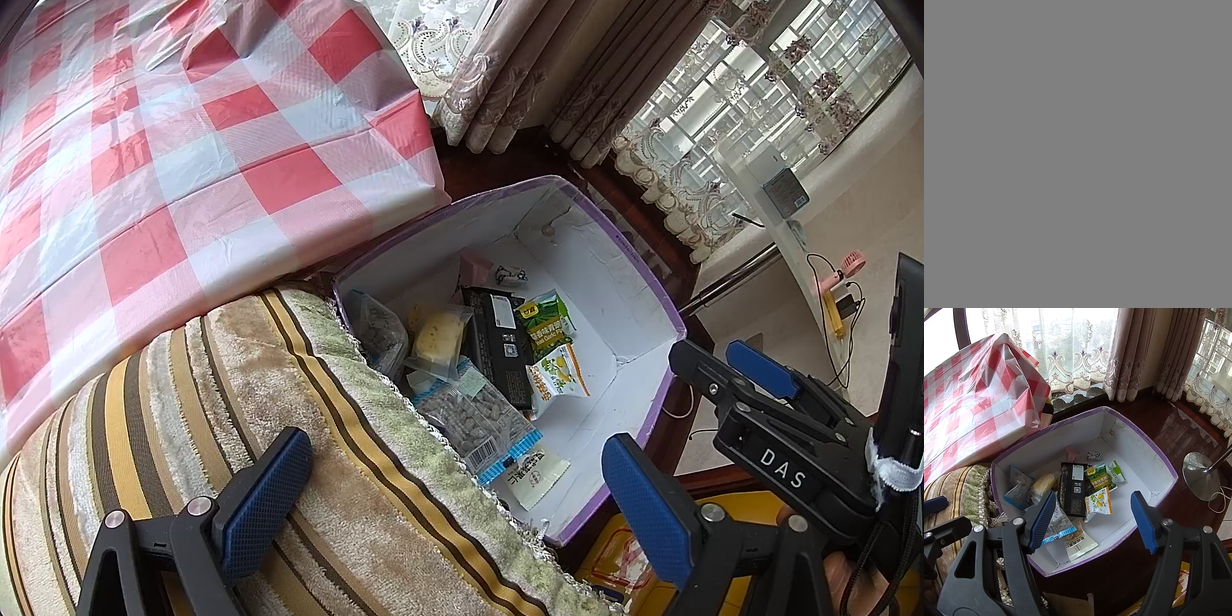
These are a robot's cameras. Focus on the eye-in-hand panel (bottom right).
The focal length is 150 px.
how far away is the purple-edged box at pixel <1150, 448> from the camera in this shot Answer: 28.8 cm.
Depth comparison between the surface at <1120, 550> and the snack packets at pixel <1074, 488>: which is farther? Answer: The surface at <1120, 550>.
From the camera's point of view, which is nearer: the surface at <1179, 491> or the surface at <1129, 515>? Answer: The surface at <1129, 515>.
